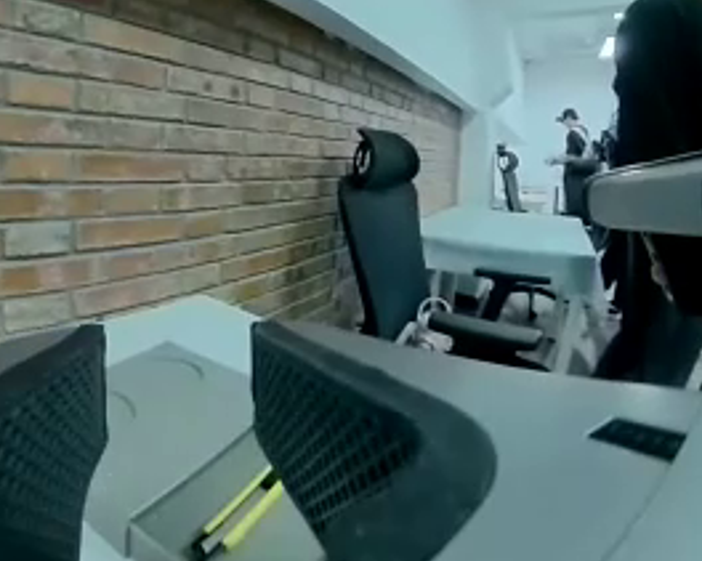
**Question:** Estimate how far from the lens pixel (x=381, y=43) is. Measure in cm. Tell me briefly.
**Answer:** Roughly 109.8 centimetres from the viewpoint.

**Question:** How distant is pixel (x=150, y=389) from pixel (x=408, y=304)? Measure in cm. Tell me briefly.
**Answer:** Somewhere around 95.4 centimetres.

**Question:** Let me know the depth of pixel (x=230, y=9). Measure in cm. Answer in a sentence.
**Answer:** It's 68.2 centimetres away.

